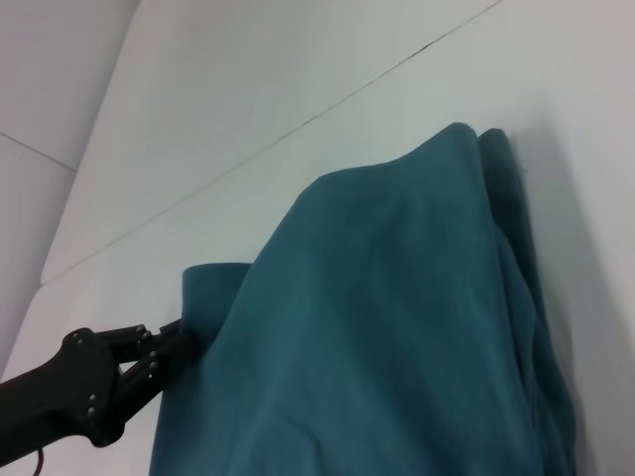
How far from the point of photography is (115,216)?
29.31 inches

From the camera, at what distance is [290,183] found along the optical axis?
0.462 metres

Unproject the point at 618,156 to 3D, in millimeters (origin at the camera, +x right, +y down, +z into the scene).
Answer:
(128, -37, 263)

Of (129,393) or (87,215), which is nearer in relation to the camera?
(129,393)

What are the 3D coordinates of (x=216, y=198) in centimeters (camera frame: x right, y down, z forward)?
(-9.7, -3.9, 54.9)

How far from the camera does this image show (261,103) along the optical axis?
1.841ft

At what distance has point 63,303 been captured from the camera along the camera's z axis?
756 millimetres

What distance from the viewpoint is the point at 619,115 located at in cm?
27.1

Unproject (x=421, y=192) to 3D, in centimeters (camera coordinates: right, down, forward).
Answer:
(4.7, -2.3, 28.6)

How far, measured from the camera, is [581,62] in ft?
0.984

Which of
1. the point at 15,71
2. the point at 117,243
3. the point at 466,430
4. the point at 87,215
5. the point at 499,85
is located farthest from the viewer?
the point at 15,71

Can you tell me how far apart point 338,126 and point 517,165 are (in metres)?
0.172

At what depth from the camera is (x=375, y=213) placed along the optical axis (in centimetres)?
28.7

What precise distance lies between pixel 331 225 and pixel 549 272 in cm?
10.0

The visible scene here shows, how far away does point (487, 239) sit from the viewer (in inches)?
9.86

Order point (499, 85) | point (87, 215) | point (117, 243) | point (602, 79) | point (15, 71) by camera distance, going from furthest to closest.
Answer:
point (15, 71), point (87, 215), point (117, 243), point (499, 85), point (602, 79)

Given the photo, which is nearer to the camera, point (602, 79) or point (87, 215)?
point (602, 79)

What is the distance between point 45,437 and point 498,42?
0.338 meters

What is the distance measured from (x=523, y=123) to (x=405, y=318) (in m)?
0.130

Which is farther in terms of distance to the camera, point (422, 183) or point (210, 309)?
point (210, 309)

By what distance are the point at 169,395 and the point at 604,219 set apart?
25.2 centimetres

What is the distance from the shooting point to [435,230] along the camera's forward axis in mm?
270

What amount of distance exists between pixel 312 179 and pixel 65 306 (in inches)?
17.68
